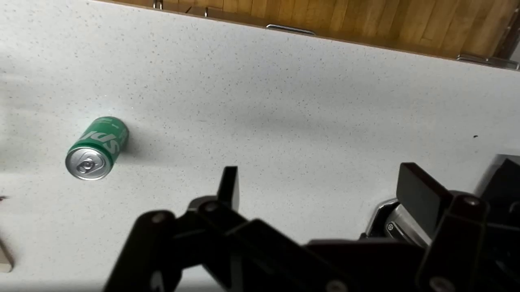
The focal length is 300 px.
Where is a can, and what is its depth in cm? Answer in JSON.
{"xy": [92, 153], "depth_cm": 38.9}
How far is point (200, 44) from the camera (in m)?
0.445
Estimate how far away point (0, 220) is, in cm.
52.4
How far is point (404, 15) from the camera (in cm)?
123.1
